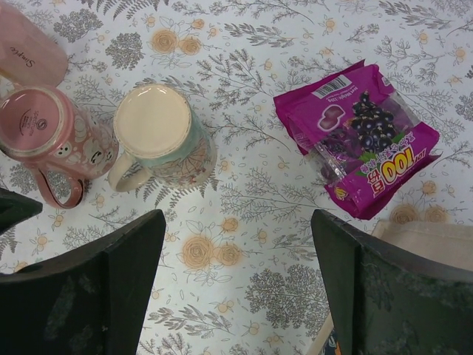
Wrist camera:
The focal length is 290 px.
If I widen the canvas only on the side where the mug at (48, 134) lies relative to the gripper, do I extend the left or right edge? left
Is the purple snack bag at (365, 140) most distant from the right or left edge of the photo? left
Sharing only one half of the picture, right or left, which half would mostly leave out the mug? right
